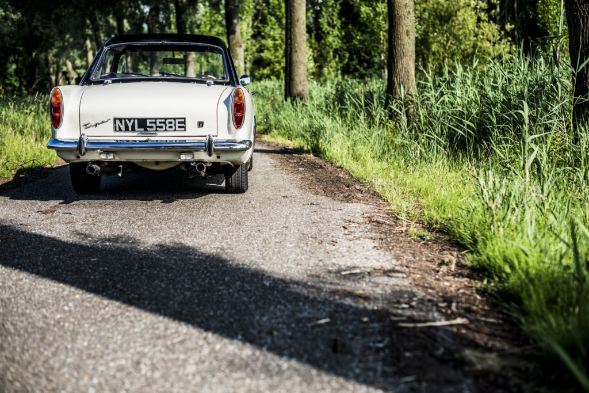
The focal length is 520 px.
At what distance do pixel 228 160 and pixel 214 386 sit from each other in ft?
11.5

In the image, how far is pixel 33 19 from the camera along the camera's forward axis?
79.6 feet

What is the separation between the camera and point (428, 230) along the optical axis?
4.35 meters

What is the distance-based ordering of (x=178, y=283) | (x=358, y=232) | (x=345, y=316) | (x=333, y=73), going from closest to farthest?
(x=345, y=316)
(x=178, y=283)
(x=358, y=232)
(x=333, y=73)

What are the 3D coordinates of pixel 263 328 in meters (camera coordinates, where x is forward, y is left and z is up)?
(2.56, 0.15, -0.65)

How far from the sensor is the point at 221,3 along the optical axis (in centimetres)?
2700

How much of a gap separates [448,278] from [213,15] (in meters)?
42.3

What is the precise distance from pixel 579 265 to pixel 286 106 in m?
11.0

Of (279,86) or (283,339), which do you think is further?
(279,86)

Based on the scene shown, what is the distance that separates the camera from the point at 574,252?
2.39 m

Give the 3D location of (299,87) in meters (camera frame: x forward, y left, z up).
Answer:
(13.59, -0.14, 2.85)

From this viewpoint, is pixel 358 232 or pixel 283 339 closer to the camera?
pixel 283 339

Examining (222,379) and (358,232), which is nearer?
(222,379)

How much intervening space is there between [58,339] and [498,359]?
199 centimetres

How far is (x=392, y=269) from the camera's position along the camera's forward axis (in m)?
3.40

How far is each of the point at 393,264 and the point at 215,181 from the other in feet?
13.2

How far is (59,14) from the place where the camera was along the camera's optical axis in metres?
25.6

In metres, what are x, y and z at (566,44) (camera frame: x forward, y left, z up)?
(7.41, -3.85, 2.15)

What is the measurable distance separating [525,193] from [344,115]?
6741 millimetres

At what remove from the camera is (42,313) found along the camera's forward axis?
9.07 ft

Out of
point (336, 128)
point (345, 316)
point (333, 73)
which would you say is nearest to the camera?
point (345, 316)

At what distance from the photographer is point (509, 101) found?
6.44 metres

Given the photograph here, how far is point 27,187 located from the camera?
6.45 m
